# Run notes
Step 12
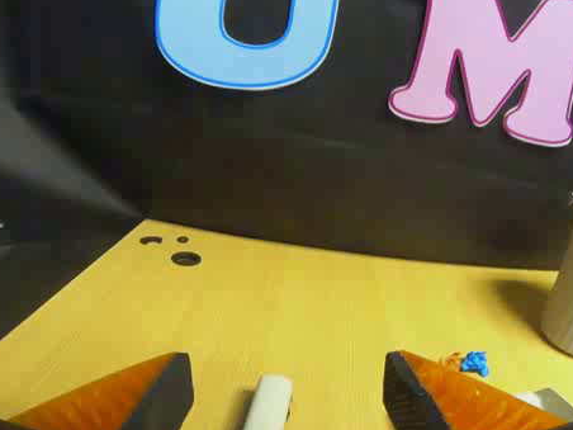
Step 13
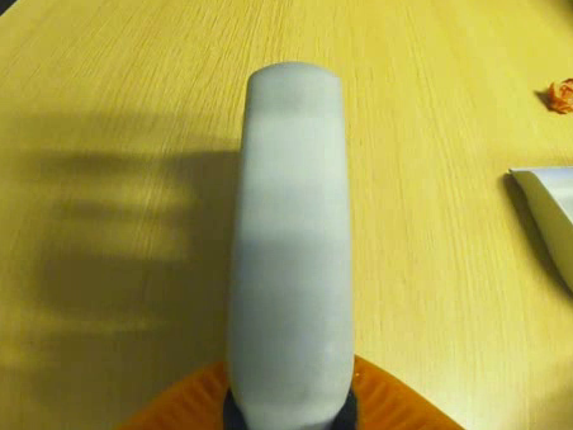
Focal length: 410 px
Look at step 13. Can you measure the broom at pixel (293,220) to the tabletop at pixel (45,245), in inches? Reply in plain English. approx 6.8in
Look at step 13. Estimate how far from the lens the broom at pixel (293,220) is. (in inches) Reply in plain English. 4.8in from the camera.
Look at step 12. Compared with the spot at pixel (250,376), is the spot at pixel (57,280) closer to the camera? No.
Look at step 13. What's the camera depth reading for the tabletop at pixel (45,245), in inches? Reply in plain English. About 8.3in.
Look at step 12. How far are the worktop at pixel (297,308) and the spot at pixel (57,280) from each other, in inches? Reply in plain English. That's roughly 21.2in.
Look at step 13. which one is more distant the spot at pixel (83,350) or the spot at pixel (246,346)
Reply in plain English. Probably the spot at pixel (83,350).
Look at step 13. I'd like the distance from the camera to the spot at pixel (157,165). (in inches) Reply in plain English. The spot at pixel (157,165) sits about 9.6in away.
